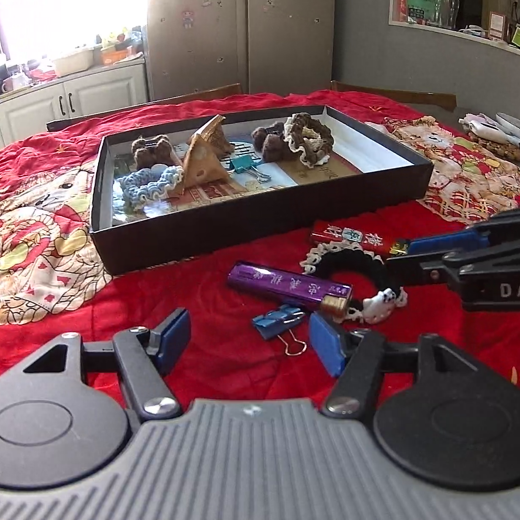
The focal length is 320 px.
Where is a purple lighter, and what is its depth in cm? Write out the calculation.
Pixel: (291, 286)
Edge pixels: (285, 302), (293, 272)
Apparent span = √((293 - 285)² + (302 - 272)²) = 31 px
Physical span ≈ 1.9 cm
Distance = focal length × physical span / apparent span = 320 × 1.9 / 31 = 19.6 cm
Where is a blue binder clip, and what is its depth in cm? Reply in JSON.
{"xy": [278, 321], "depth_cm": 18.1}
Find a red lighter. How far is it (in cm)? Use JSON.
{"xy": [354, 239], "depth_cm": 23.4}
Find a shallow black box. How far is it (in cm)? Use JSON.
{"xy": [257, 233], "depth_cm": 24.3}
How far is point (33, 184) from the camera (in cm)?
34.0
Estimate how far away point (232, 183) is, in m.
0.309
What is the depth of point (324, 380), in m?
0.154
